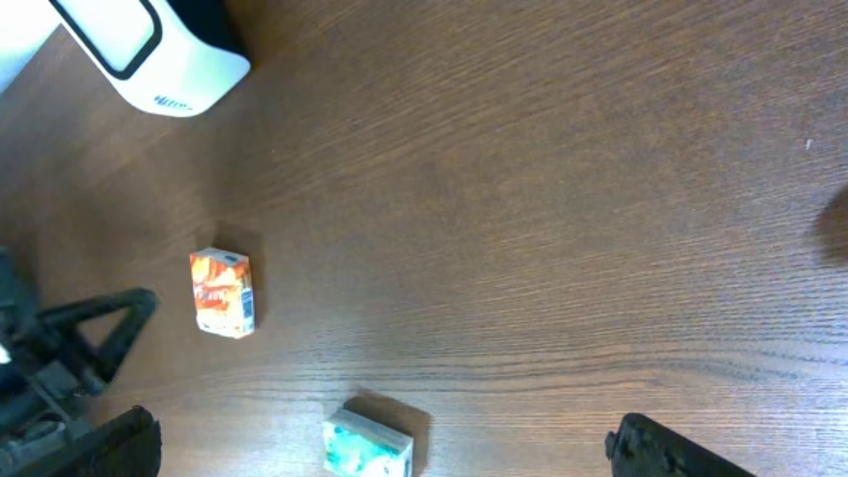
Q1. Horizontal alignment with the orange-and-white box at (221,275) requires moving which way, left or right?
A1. left

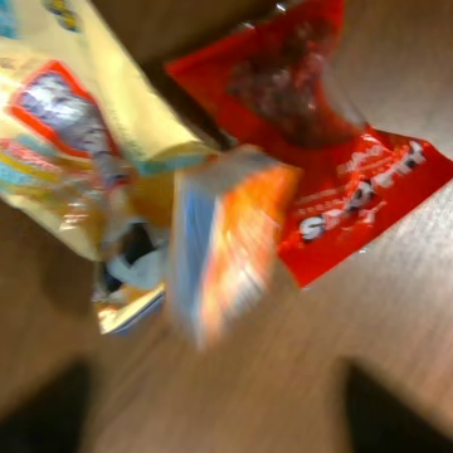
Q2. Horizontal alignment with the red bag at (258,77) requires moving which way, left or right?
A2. right

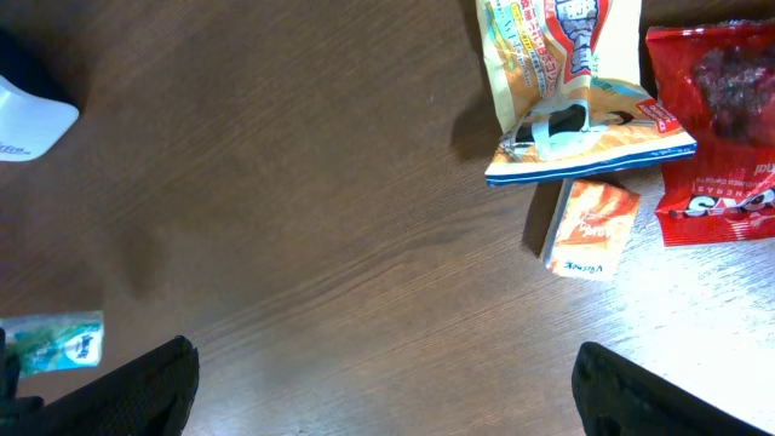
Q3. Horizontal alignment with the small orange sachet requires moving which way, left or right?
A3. right

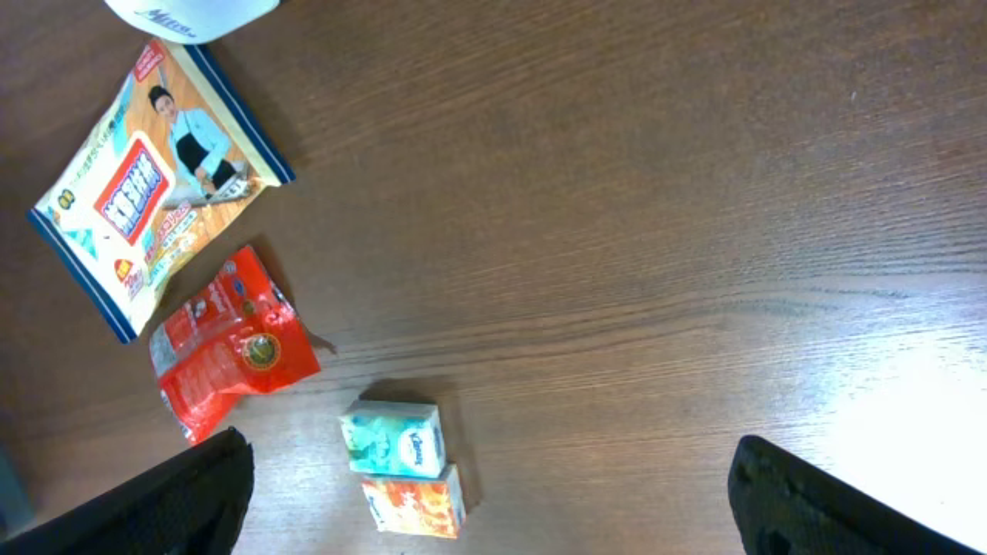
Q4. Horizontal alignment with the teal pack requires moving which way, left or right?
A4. left

